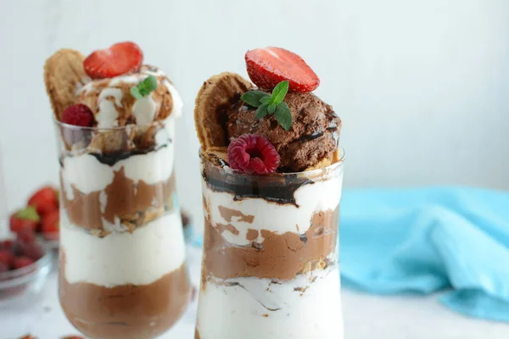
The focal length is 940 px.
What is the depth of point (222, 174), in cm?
43.6
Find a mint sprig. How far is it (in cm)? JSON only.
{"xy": [271, 104], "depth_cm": 43.0}
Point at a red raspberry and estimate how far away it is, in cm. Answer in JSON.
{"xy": [253, 154], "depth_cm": 42.4}
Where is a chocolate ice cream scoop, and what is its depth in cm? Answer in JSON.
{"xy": [301, 134], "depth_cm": 43.7}
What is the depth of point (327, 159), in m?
0.443
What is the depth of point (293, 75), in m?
0.447
